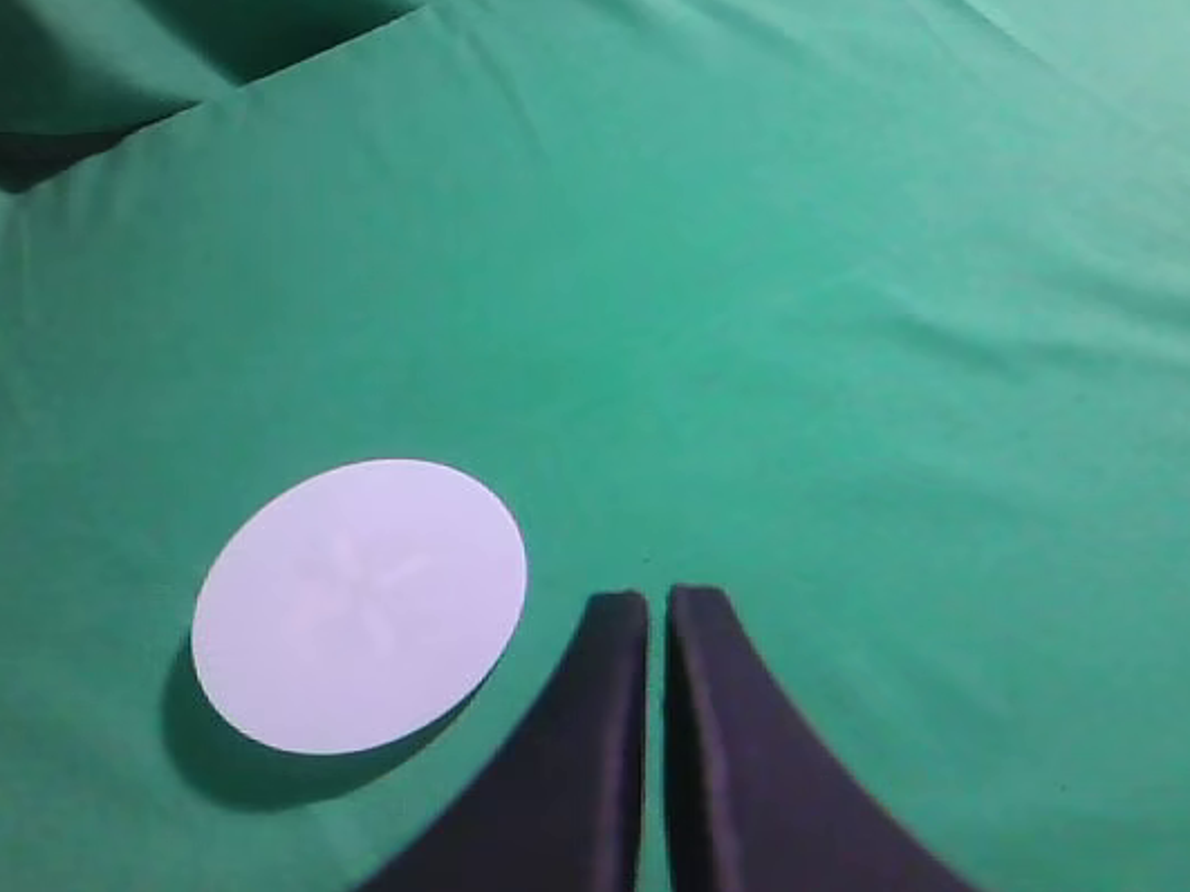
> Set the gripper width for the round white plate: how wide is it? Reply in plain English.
The real width of the round white plate is roughly 4.6 inches.
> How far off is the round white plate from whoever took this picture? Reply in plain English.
In this image, the depth of the round white plate is roughly 15.4 inches.
